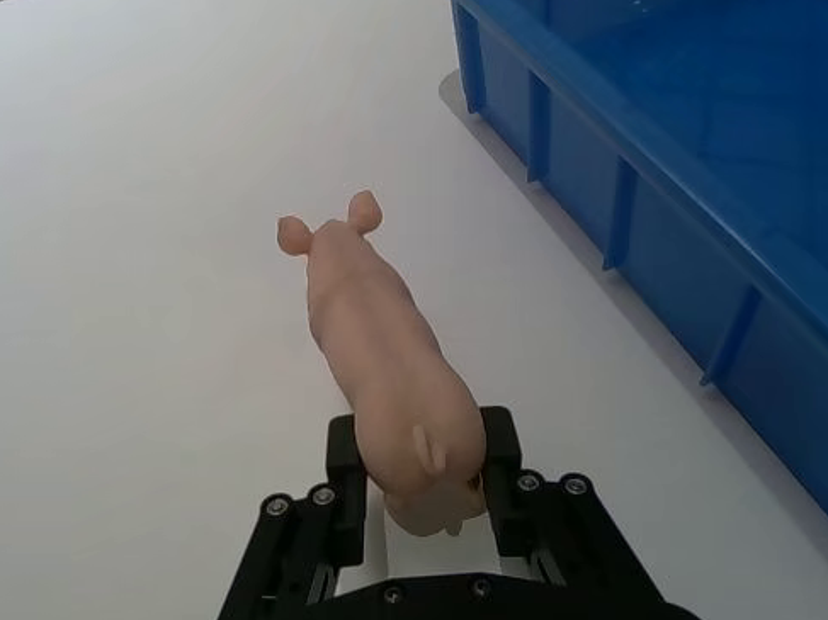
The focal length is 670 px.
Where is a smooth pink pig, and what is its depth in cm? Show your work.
Location: (376, 350)
Opposite edges: (340, 387), (439, 347)
Size in pixels = sqrt((439 - 340)**2 + (387 - 347)**2) = 107 px
True size ~ 2.3 cm
Depth = focal length * true size / size in pixels = 670 * 2.3 / 107 = 14.4 cm
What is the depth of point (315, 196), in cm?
25.3
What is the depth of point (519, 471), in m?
0.14
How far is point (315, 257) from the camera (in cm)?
16.4
